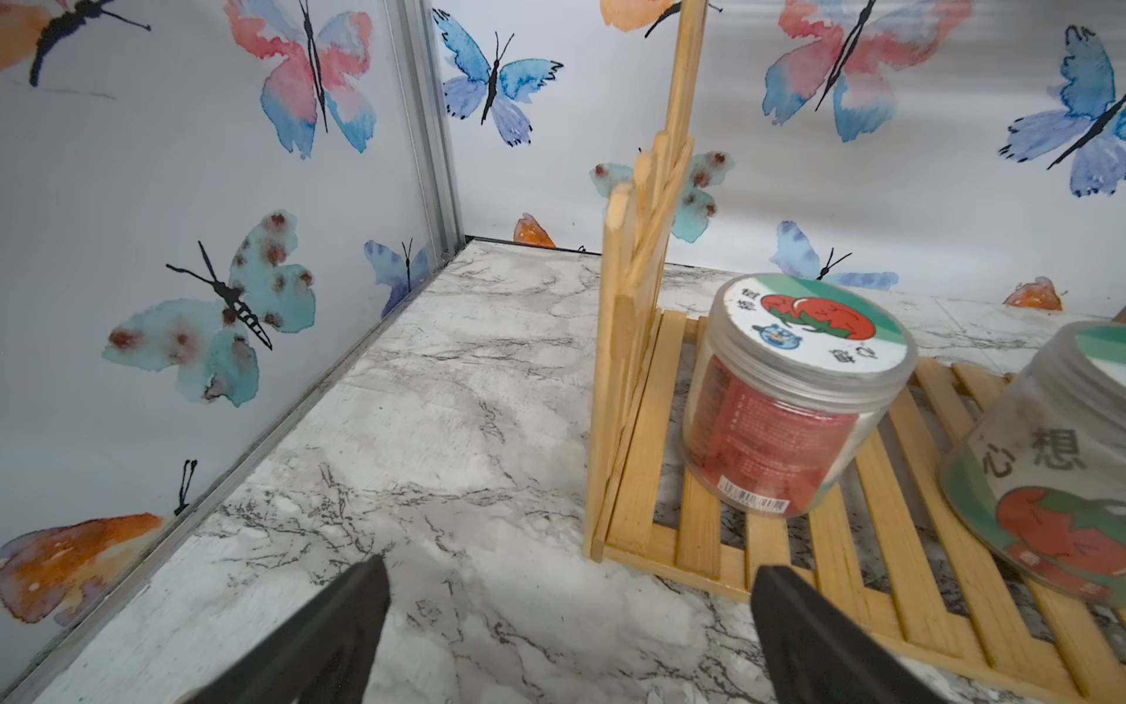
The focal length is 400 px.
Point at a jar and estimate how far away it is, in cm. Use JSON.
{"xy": [807, 355], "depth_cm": 15.4}
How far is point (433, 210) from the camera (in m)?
0.49
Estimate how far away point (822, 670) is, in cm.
7.0
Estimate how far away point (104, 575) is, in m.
0.24
